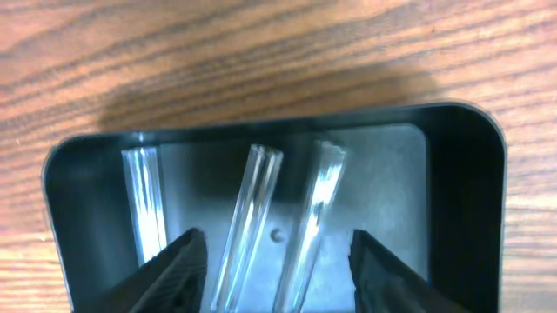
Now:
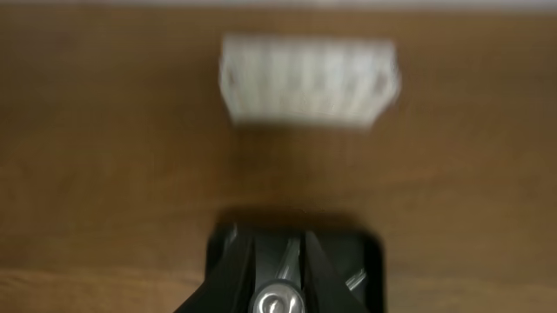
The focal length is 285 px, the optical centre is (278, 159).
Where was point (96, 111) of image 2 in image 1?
out of view
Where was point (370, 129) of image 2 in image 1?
out of view
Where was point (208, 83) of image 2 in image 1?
out of view
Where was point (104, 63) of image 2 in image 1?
out of view
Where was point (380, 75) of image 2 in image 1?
out of view
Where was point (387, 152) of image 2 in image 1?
out of view
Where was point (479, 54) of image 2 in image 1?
out of view
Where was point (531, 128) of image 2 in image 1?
out of view
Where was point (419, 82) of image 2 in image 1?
out of view
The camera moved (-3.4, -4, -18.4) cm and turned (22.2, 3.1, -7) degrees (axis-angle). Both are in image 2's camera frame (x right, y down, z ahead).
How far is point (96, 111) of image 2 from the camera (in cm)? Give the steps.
Same point in image 1: out of view, so can't triangulate
Estimated depth ≈ 37.5 cm
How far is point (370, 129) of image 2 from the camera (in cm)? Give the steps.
Same point in image 1: out of view, so can't triangulate
Estimated depth ≈ 36.2 cm
